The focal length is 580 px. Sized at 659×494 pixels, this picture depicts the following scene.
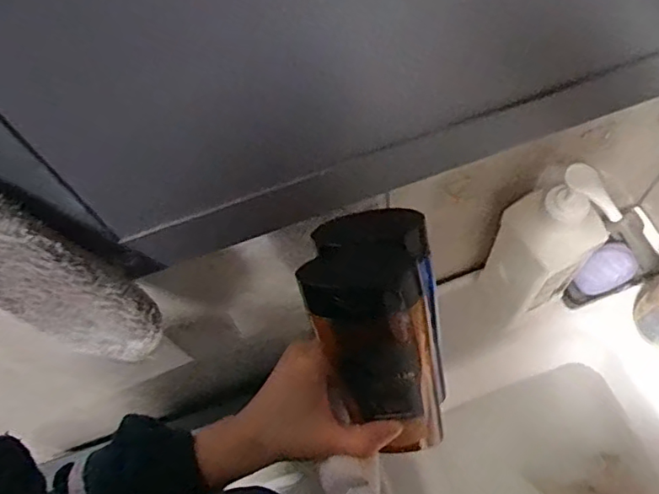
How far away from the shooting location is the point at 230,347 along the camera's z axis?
2.434 feet

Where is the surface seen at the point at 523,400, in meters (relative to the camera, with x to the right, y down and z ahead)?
(0.250, 0.198, 0.744)

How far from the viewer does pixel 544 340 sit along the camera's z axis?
75.3 centimetres

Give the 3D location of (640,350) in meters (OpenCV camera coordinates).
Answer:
(0.392, 0.130, 0.732)

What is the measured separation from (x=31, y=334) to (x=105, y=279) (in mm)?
229

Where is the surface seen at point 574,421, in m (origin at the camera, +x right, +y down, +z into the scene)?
(0.314, 0.223, 0.743)

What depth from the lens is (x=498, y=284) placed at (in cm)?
68.8

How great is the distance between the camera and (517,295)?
658 millimetres

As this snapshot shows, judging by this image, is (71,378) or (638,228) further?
(638,228)

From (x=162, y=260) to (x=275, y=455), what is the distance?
0.504 feet

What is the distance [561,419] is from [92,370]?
1.893 ft

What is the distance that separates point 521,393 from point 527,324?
0.298 feet

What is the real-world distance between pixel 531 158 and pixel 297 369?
31.8cm

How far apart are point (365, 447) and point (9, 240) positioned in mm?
244

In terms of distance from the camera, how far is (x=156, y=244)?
14.31 inches

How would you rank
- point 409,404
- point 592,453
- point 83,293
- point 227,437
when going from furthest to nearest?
1. point 592,453
2. point 227,437
3. point 409,404
4. point 83,293

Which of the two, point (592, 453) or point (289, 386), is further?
point (592, 453)

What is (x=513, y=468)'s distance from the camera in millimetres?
735

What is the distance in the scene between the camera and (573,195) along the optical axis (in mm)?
533

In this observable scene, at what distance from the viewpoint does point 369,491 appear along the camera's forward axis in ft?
1.267

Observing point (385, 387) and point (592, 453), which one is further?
point (592, 453)

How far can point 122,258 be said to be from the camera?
1.184ft

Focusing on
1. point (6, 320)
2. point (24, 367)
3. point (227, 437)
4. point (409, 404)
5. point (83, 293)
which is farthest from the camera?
point (24, 367)
